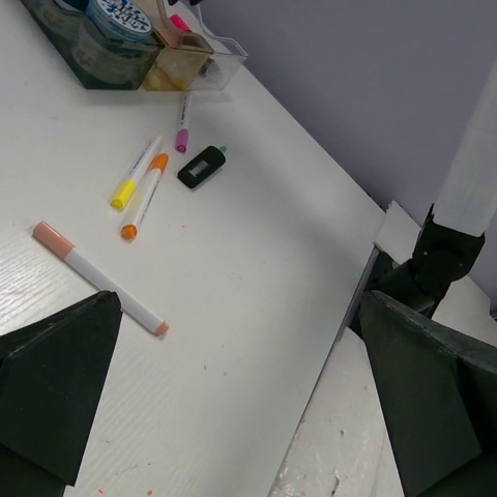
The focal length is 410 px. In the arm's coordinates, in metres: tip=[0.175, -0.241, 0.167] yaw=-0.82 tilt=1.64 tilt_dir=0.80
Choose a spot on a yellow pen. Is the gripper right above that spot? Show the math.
Yellow pen: pixel (128, 183)
Going straight down, the gripper lands at: (96, 433)
Error right in the picture ≈ -0.032 m, after correcting for the viewing angle (in raw pixels, the point is right of the landing spot)
Error up in the picture ≈ 0.210 m
Picture right, in the arm's axes = (cos(yaw), sin(yaw)) = (cos(-0.82), sin(-0.82)) = (0.682, -0.731)
Picture up, in the arm's axes = (-sin(yaw), cos(yaw)) = (0.731, 0.682)
Move = error right × picture right + error up × picture up = -0.032 × (0.682, -0.731) + 0.210 × (0.731, 0.682) = (0.132, 0.167) m
Goal = tip + move = (0.175, -0.241) + (0.132, 0.167) = (0.307, -0.074) m
Distance to move = √(0.132² + 0.167²) = 0.213 m
Lined up (within 0.02 m)? 0.213 ≥ 0.02, so no
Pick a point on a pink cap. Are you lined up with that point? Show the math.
Pink cap: pixel (183, 135)
Going straight down, the gripper lands at: (96, 433)
Error right in the picture ≈ 0.006 m
Error up in the picture ≈ 0.331 m
Picture right, in the arm's axes = (cos(yaw), sin(yaw)) = (cos(-0.82), sin(-0.82)) = (0.682, -0.731)
Picture up, in the arm's axes = (-sin(yaw), cos(yaw)) = (0.731, 0.682)
Move = error right × picture right + error up × picture up = 0.006 × (0.682, -0.731) + 0.331 × (0.731, 0.682) = (0.246, 0.221) m
Goal = tip + move = (0.175, -0.241) + (0.246, 0.221) = (0.421, -0.020) m
Distance to move = √(0.246² + 0.221²) = 0.331 m
Lined up (within 0.02 m)? 0.331 ≥ 0.02, so no
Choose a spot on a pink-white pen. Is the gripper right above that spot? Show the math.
Pink-white pen: pixel (185, 103)
Going straight down, the gripper lands at: (96, 433)
Error right in the picture ≈ -0.001 m
Error up in the picture ≈ 0.402 m
Picture right, in the arm's axes = (cos(yaw), sin(yaw)) = (cos(-0.82), sin(-0.82)) = (0.682, -0.731)
Picture up, in the arm's axes = (-sin(yaw), cos(yaw)) = (0.731, 0.682)
Move = error right × picture right + error up × picture up = -0.001 × (0.682, -0.731) + 0.402 × (0.731, 0.682) = (0.293, 0.275) m
Goal = tip + move = (0.175, -0.241) + (0.293, 0.275) = (0.468, 0.034) m
Distance to move = √(0.293² + 0.275²) = 0.402 m
Lined up (within 0.02 m)? 0.402 ≥ 0.02, so no
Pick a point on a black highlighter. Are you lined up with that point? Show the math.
Black highlighter: pixel (211, 159)
Going straight down, the gripper lands at: (96, 433)
Error right in the picture ≈ 0.043 m
Error up in the picture ≈ 0.305 m
Picture right, in the arm's axes = (cos(yaw), sin(yaw)) = (cos(-0.82), sin(-0.82)) = (0.682, -0.731)
Picture up, in the arm's axes = (-sin(yaw), cos(yaw)) = (0.731, 0.682)
Move = error right × picture right + error up × picture up = 0.043 × (0.682, -0.731) + 0.305 × (0.731, 0.682) = (0.252, 0.177) m
Goal = tip + move = (0.175, -0.241) + (0.252, 0.177) = (0.427, -0.064) m
Distance to move = √(0.252² + 0.177²) = 0.308 m
Lined up (within 0.02 m)? 0.308 ≥ 0.02, so no
